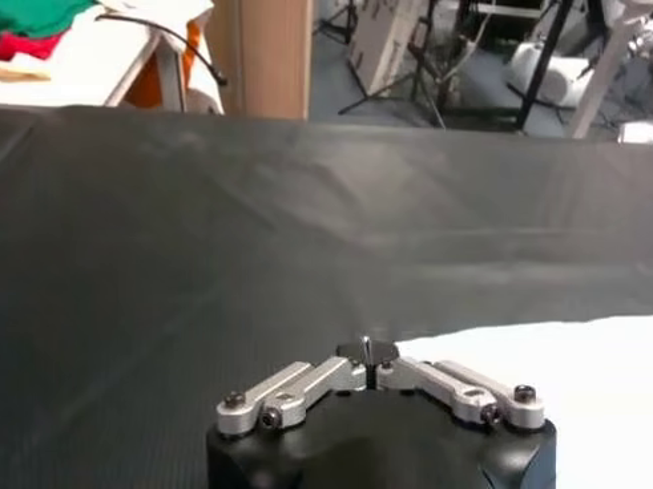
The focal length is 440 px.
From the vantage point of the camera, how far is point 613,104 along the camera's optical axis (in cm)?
279.1

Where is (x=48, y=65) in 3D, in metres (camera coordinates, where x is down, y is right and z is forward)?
(-0.173, -0.268, 0.434)

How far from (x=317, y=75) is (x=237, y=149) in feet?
8.222

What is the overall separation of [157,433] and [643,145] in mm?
506

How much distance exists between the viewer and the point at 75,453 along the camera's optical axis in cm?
18.1

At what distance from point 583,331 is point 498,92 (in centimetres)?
285.4

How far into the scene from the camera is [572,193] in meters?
0.357

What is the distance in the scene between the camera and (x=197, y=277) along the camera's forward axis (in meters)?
0.256

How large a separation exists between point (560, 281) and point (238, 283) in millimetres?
206

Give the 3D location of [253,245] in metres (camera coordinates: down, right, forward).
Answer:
(0.000, -0.046, 0.280)

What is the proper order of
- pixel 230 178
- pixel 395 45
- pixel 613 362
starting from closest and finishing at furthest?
pixel 613 362 → pixel 230 178 → pixel 395 45

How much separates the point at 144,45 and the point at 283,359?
1.736ft

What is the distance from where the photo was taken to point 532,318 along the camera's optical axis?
0.252 m

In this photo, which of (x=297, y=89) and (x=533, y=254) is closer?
(x=533, y=254)

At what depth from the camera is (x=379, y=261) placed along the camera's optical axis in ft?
0.914

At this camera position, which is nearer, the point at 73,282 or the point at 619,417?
the point at 619,417

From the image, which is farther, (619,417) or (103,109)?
(103,109)

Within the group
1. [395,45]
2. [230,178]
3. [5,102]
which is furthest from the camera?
[395,45]

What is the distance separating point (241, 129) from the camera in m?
0.387

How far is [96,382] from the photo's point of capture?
204 mm

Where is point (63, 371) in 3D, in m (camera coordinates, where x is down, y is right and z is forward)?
(0.059, -0.122, 0.207)

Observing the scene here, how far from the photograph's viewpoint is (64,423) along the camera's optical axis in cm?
19.0

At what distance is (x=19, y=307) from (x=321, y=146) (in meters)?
0.242
